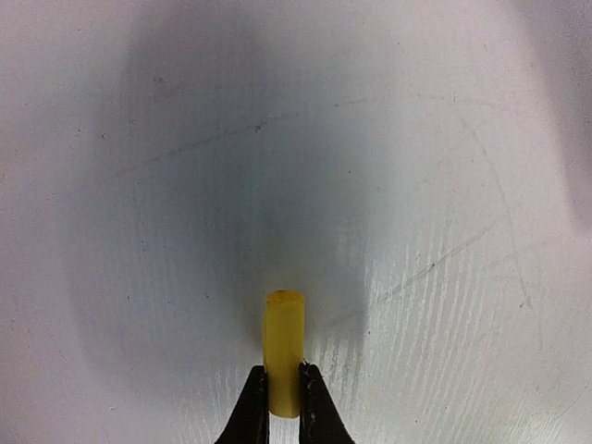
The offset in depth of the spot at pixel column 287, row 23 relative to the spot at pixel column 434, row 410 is -2.4 centimetres.
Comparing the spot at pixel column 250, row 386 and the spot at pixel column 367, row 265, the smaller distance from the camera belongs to the spot at pixel column 250, row 386.
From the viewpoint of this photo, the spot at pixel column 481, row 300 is 10.5 centimetres away.
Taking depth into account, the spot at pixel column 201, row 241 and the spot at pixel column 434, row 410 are 12.3 centimetres apart.
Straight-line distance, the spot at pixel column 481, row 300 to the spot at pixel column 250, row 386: 9.2 centimetres.
